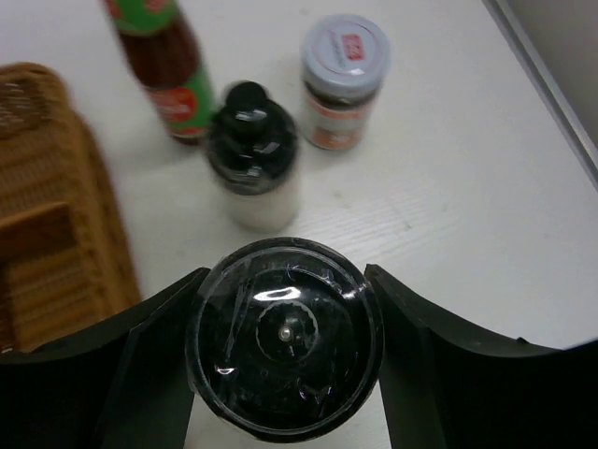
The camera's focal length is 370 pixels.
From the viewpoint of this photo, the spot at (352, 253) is 30.9 cm away.
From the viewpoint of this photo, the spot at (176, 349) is 10.4 cm away.
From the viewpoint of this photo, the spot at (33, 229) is 26.5 cm away.
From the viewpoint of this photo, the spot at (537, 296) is 30.3 cm away.
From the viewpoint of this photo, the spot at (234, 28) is 36.9 cm away.
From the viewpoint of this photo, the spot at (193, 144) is 33.0 cm away.
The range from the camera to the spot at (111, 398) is 7.0 cm.
